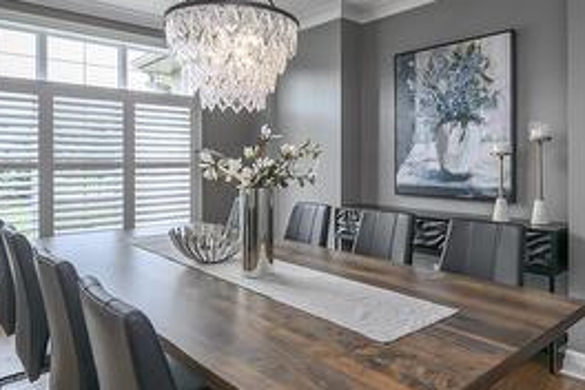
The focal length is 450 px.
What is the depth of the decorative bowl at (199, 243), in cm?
233.6
